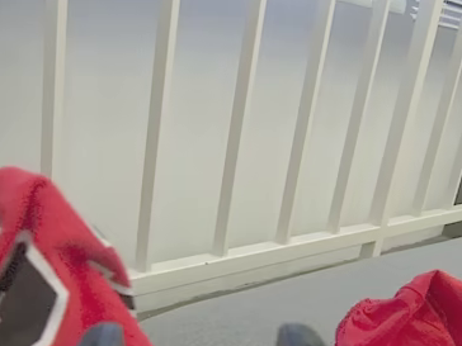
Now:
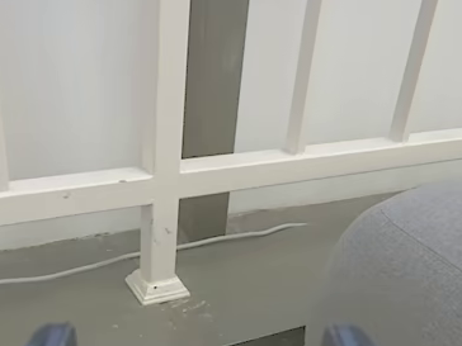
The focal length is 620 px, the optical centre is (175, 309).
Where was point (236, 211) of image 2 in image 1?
hidden
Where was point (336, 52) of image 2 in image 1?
[83, 194]
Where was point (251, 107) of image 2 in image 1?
hidden
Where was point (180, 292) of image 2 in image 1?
out of view
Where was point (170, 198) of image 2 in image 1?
out of view
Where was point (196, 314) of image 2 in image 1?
out of view
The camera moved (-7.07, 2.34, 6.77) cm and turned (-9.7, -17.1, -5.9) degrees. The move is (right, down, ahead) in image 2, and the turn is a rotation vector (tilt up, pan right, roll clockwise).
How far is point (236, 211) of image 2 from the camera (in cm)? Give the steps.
Match in image 1: hidden, so can't triangulate
Depth by eye ≈ 110.7 cm
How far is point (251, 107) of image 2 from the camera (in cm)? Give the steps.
Match in image 1: hidden, so can't triangulate
Depth by eye ≈ 104.9 cm
